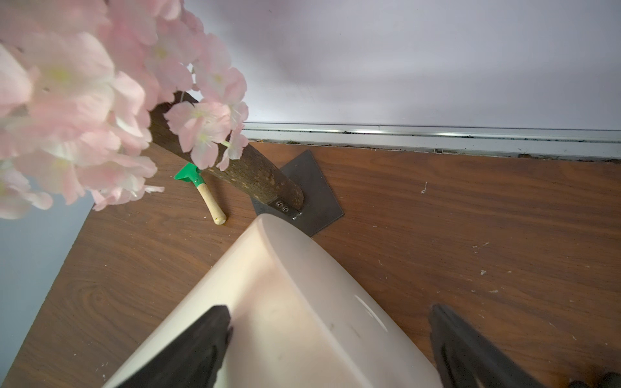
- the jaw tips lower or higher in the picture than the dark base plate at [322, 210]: lower
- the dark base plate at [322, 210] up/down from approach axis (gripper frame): down by 10.0 cm
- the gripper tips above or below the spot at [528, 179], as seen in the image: below
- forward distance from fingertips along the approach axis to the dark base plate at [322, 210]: 25.9 cm
